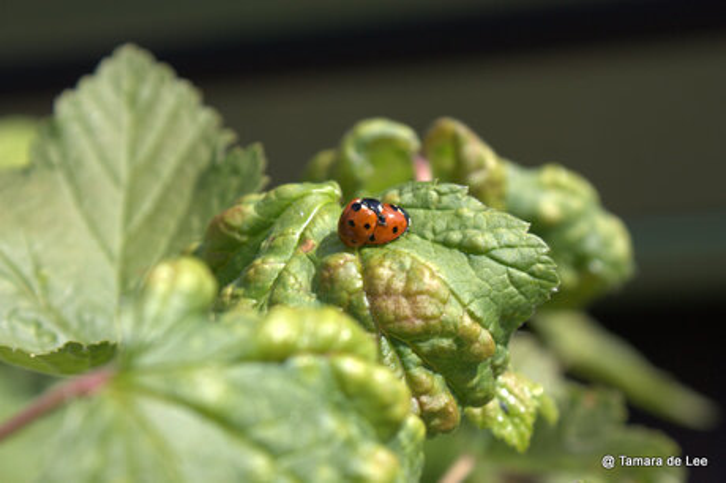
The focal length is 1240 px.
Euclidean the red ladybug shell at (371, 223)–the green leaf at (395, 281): 0.3 inches
